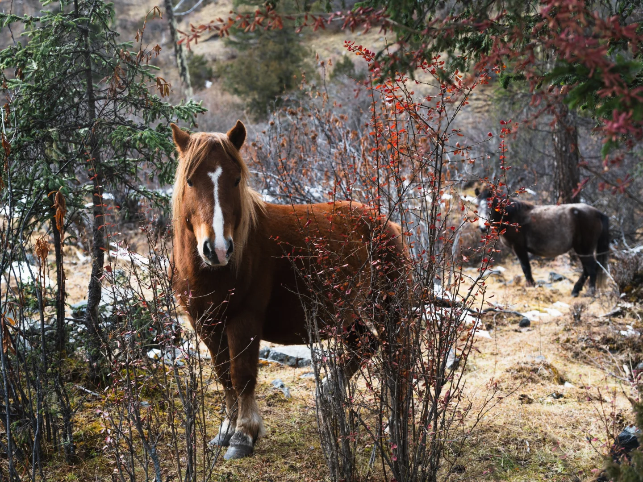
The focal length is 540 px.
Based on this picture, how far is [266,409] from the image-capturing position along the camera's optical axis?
4.63 m

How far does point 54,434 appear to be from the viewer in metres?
3.46

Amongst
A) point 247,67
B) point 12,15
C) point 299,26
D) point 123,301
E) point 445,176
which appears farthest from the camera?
point 247,67

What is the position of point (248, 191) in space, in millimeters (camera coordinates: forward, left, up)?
(3743, 508, 344)

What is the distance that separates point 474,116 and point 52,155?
17928 mm

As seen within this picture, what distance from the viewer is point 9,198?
9.77 feet

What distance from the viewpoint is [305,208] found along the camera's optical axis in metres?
4.19

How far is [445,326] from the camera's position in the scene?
2.82 meters

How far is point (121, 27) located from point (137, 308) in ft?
103

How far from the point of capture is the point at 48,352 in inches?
156

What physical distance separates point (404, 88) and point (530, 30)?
857 mm

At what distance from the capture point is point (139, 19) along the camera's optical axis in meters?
32.9

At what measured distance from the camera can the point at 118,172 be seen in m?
4.53

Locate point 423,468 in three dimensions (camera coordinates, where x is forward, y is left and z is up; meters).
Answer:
(2.79, -0.52, -1.17)

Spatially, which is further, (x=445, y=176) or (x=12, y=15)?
(x=445, y=176)

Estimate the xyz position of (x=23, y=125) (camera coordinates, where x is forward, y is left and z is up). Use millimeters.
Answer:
(4161, 2288, 889)

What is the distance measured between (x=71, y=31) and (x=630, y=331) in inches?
251

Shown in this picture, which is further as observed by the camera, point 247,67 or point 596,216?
point 247,67

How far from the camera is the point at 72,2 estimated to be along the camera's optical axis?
425cm

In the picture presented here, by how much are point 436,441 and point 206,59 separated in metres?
28.1

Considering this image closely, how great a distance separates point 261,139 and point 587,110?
8760mm

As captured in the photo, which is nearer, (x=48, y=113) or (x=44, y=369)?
(x=44, y=369)

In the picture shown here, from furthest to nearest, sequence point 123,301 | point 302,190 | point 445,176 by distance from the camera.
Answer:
1. point 302,190
2. point 445,176
3. point 123,301
